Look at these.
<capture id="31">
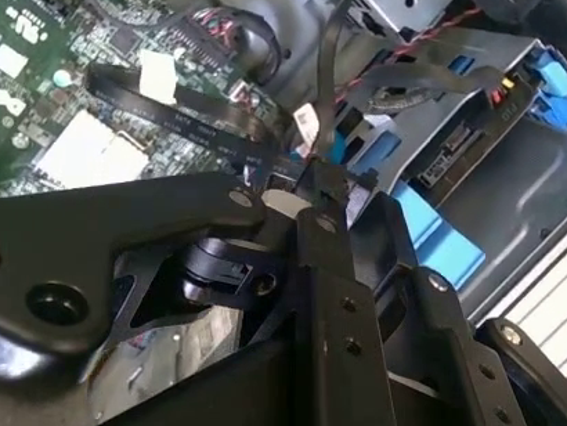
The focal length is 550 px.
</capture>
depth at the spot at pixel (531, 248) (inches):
9.1
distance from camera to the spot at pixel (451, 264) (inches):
8.9
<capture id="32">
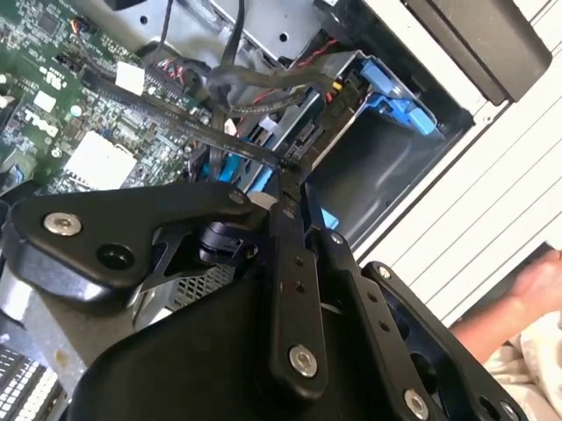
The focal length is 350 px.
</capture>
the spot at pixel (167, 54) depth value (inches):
11.2
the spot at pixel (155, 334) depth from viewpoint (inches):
2.5
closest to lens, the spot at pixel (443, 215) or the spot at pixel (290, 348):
spot at pixel (290, 348)
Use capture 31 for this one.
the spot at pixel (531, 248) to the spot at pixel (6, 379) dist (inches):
8.6
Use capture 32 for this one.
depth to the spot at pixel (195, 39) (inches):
11.1
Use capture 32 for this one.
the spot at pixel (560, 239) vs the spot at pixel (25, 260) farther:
spot at pixel (560, 239)
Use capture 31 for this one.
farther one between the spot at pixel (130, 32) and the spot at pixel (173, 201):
spot at pixel (130, 32)
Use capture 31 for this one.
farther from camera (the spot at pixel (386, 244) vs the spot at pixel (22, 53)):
spot at pixel (22, 53)
